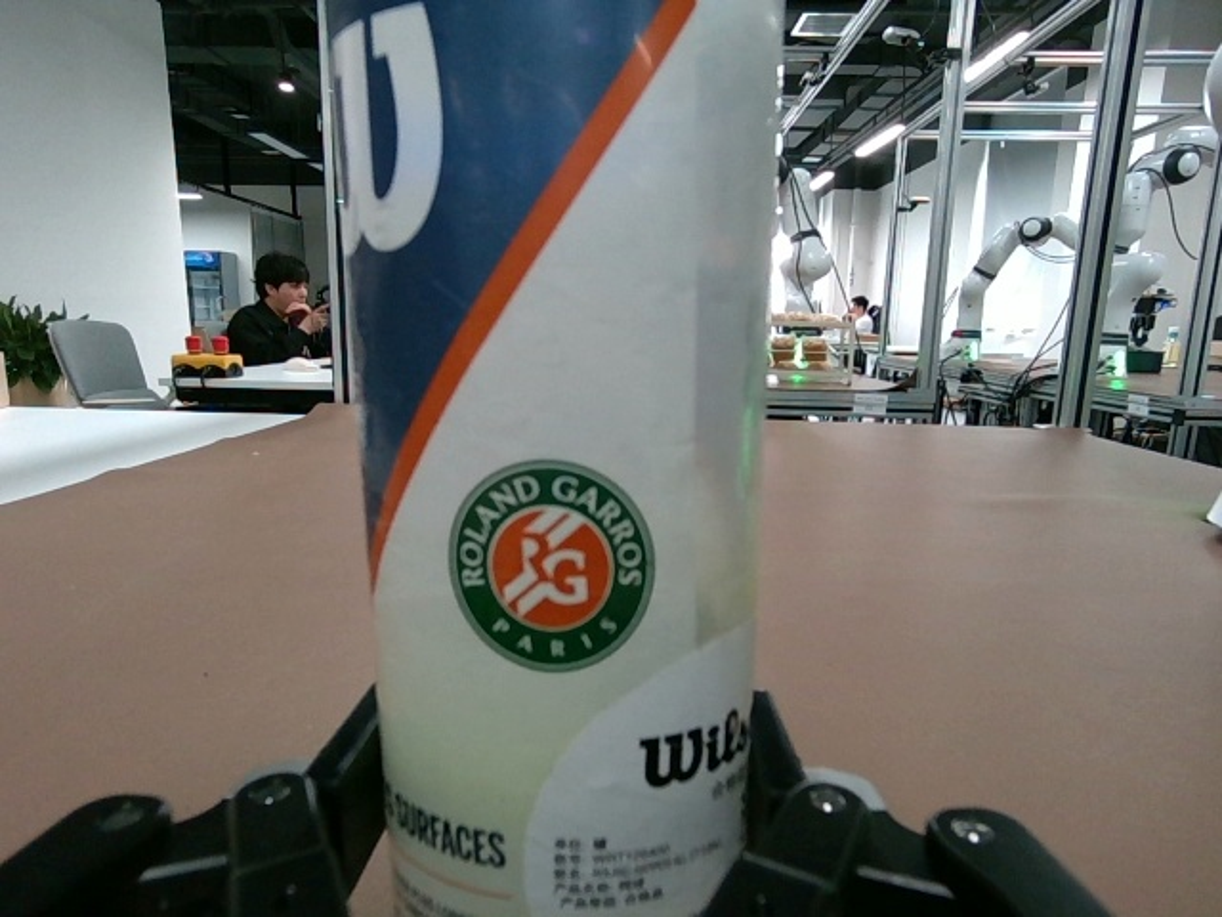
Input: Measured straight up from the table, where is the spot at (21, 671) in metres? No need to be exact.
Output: around 0.00 m
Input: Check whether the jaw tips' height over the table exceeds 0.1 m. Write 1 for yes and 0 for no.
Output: 0
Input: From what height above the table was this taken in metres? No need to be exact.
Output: around 0.16 m
